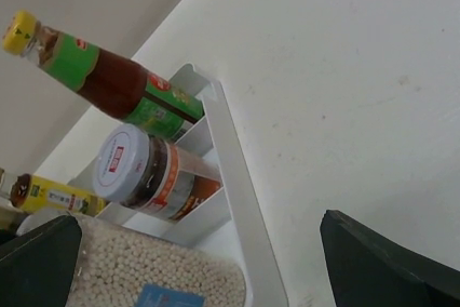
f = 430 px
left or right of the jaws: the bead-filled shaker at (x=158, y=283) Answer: Left
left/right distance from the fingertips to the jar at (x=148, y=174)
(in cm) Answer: 4.2 centimetres to the left
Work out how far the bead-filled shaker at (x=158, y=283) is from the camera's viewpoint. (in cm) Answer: 25.3 centimetres
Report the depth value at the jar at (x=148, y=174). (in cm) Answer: 31.2 centimetres
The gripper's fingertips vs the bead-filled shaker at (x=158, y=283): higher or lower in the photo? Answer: Higher
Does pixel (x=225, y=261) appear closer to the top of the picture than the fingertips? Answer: No
